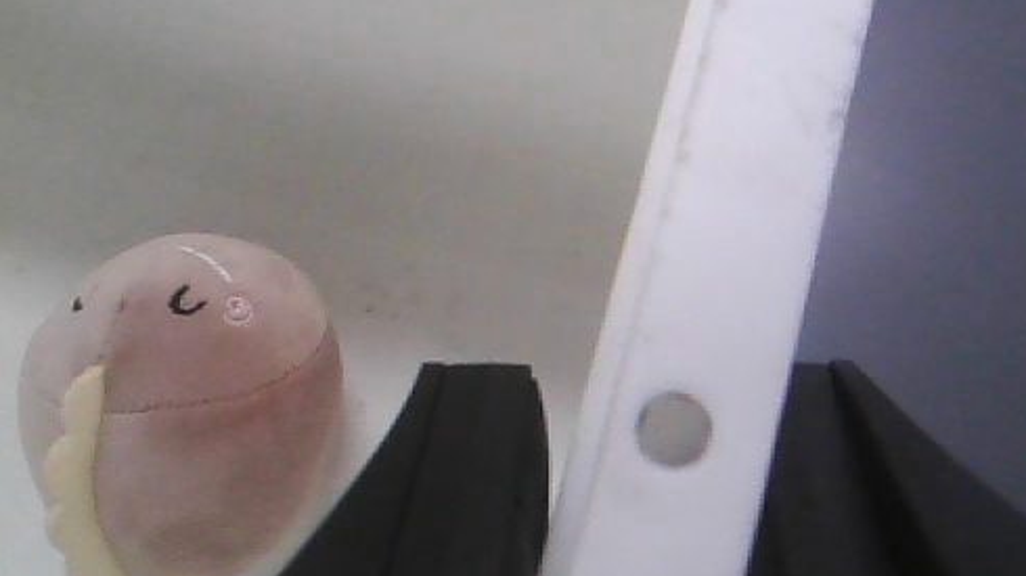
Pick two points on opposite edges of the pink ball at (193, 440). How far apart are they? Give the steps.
Actual size ≈ 8.1 cm
Edges: (132, 251), (236, 571)
Size in the image = √((236 - 132)² + (571 - 251)²) = 336 px
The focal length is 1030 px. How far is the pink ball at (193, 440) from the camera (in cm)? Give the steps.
Distance = focal length × actual size / size in the image = 1030 × 8.1 / 336 = 24.8 cm
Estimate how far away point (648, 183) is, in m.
0.095
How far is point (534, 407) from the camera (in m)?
0.102
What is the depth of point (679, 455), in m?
0.085
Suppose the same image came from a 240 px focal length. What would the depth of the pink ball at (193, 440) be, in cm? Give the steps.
Distance = focal length × actual size / size in the image = 240 × 8.1 / 336 = 5.8 cm
